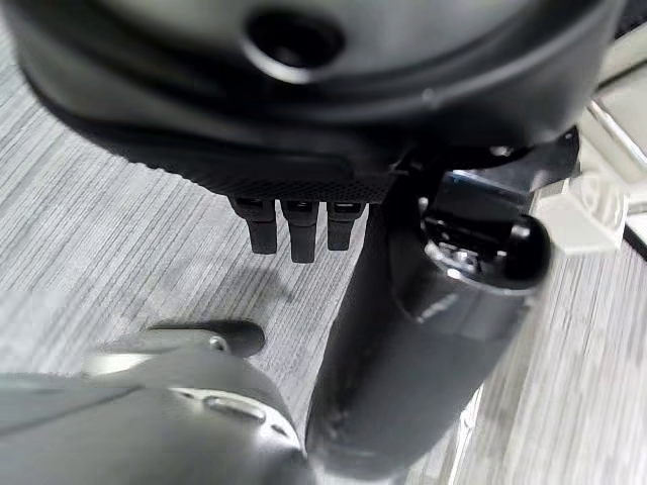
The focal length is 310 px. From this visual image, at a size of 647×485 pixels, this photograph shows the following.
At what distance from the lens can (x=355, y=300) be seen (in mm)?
82

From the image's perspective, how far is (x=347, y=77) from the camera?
2.02 inches

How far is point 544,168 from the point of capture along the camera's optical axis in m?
0.056

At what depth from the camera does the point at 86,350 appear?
49.7 centimetres

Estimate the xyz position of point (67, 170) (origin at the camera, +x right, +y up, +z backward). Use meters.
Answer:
(-0.449, 0.140, -0.510)

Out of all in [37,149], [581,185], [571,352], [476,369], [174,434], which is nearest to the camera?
[476,369]

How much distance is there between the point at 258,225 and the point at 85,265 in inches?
20.88

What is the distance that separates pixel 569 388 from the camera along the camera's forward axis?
35.46 inches

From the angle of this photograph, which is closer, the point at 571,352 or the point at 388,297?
the point at 388,297

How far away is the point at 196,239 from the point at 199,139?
558 millimetres

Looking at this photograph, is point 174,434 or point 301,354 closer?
point 174,434

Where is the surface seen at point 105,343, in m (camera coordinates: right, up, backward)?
(-0.381, -0.145, -0.506)

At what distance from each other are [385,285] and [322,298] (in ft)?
1.922

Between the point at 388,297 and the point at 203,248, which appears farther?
the point at 203,248

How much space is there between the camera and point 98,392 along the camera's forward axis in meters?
0.166

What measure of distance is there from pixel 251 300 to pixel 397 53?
1.918ft

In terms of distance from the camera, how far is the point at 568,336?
36.40 inches

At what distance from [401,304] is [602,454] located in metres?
1.340

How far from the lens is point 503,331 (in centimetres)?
6.1

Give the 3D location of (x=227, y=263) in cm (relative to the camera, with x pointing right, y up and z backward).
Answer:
(-20.8, -1.6, -58.3)

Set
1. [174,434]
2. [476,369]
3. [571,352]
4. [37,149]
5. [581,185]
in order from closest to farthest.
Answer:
[476,369], [174,434], [37,149], [581,185], [571,352]

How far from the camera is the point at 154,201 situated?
55.1 cm

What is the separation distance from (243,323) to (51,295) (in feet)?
0.981
